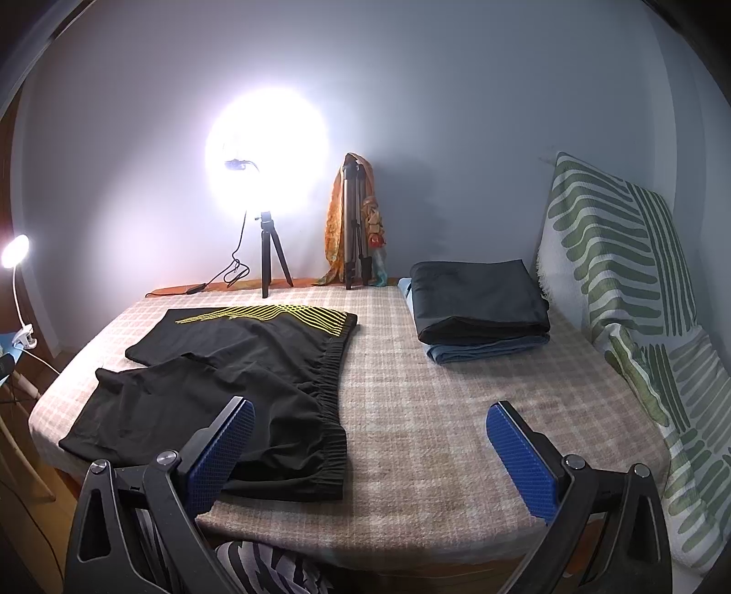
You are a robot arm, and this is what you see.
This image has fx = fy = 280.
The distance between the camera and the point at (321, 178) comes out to 62.7 cm.
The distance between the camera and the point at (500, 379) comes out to 39.3 cm.
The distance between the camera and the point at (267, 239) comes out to 62.8 cm.
